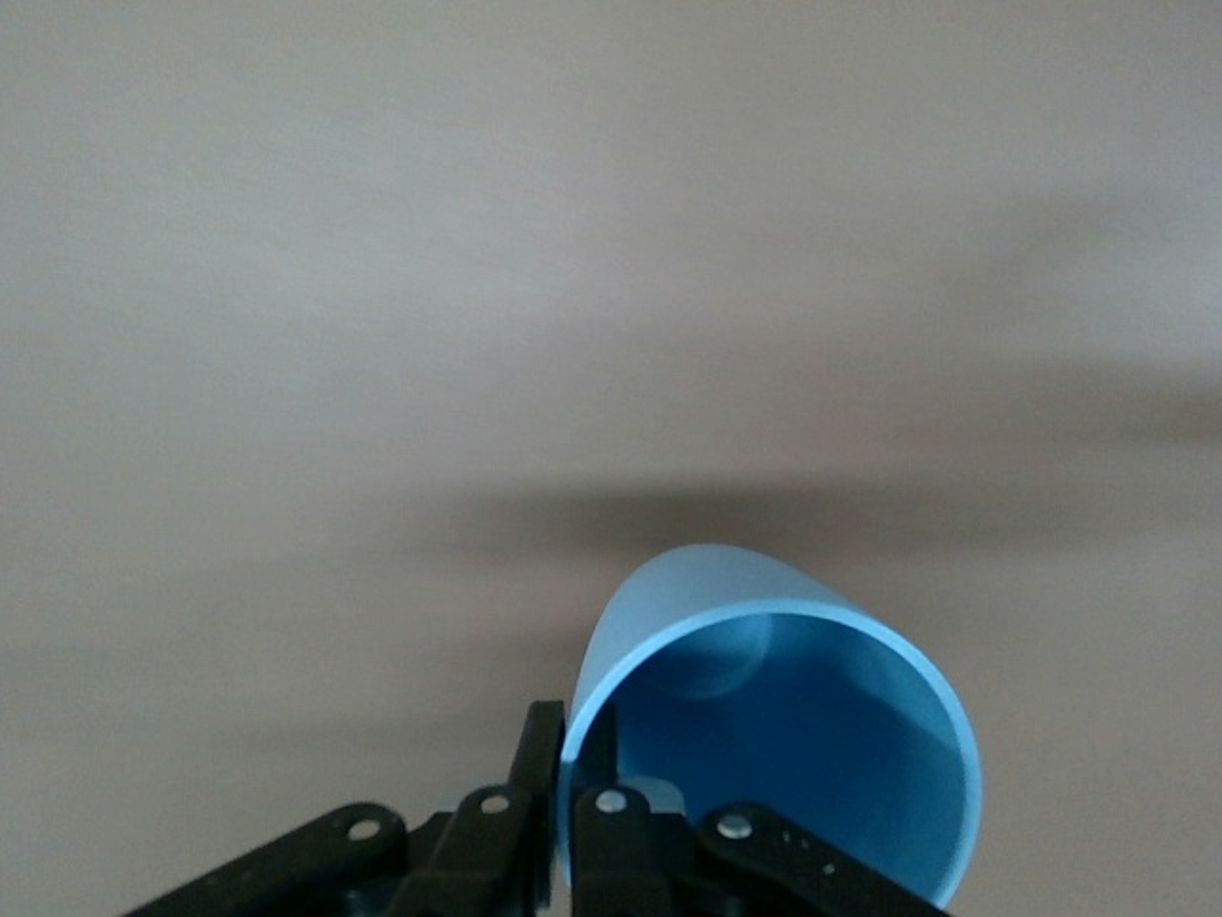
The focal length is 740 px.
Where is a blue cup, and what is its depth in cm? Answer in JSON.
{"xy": [757, 688], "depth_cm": 24.1}
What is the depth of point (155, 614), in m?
0.316
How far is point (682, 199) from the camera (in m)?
0.307
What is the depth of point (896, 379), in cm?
32.3
